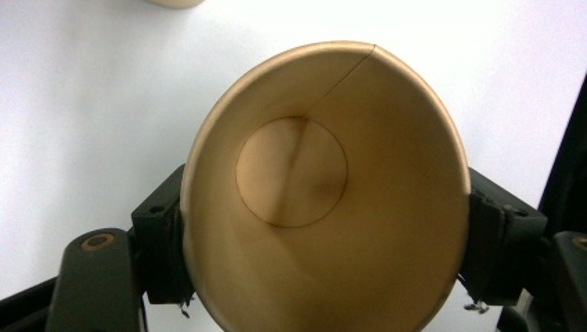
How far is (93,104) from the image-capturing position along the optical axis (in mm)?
180

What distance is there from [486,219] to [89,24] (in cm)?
21.8

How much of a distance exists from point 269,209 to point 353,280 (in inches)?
2.36

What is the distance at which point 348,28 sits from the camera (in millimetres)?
197

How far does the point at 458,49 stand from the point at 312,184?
157mm

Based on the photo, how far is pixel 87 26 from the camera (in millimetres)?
175

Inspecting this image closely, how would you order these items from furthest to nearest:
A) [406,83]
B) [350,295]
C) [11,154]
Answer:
[11,154], [350,295], [406,83]

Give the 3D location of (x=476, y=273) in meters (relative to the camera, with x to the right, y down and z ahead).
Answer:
(0.042, 0.025, 0.069)

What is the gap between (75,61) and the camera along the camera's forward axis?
6.93 inches

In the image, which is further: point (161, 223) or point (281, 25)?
point (281, 25)

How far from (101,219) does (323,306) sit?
0.16m

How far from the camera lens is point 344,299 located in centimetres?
8.6

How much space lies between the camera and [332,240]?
113 millimetres

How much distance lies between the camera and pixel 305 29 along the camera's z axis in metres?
0.19

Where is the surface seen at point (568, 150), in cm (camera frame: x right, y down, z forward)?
(21.0, -1.2, 22.8)

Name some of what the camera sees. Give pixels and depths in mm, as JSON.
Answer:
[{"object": "paper cup", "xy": [326, 201], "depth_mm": 137}]

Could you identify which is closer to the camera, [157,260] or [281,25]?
[157,260]

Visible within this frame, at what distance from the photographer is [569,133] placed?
0.23 meters
